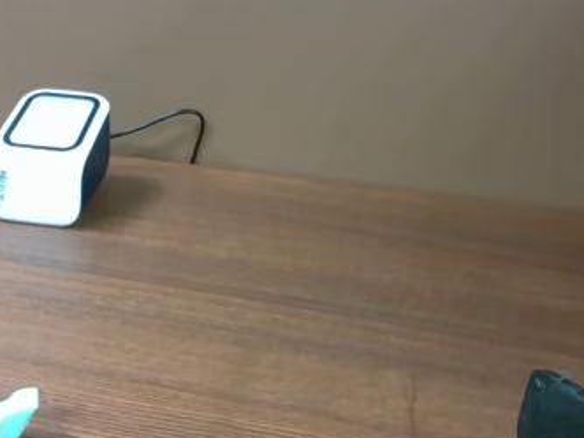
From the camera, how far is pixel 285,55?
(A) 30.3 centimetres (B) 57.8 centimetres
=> B
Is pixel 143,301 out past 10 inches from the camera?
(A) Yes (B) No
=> A
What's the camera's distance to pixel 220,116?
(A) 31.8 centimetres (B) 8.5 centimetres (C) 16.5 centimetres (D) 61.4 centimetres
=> D
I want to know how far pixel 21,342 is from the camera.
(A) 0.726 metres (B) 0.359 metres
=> B
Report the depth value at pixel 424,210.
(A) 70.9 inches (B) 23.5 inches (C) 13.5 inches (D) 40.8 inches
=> B
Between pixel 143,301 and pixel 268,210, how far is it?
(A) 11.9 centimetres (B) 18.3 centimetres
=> B
